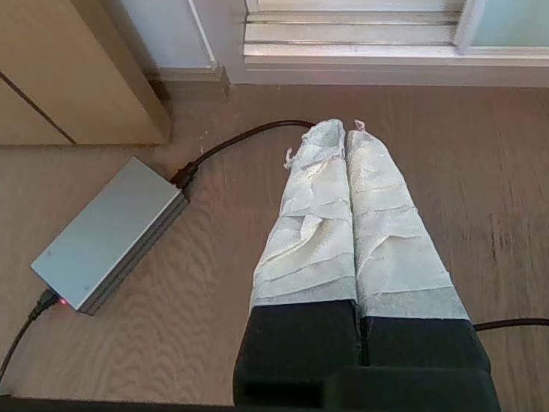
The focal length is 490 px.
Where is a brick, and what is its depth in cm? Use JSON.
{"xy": [109, 236], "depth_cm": 70.4}
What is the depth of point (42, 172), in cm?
81.2
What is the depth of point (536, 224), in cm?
73.1
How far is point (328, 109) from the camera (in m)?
0.82
